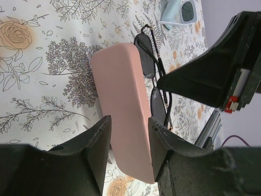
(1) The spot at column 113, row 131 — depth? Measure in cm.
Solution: 19.7 cm
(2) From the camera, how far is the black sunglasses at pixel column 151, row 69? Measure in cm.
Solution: 21.2 cm
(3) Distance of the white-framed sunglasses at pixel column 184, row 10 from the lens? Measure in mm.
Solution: 446 mm
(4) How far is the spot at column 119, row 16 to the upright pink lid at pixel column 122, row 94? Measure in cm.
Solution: 16.2 cm
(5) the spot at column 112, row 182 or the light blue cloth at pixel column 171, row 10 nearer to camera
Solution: the spot at column 112, row 182
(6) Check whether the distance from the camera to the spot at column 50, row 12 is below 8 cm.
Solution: no
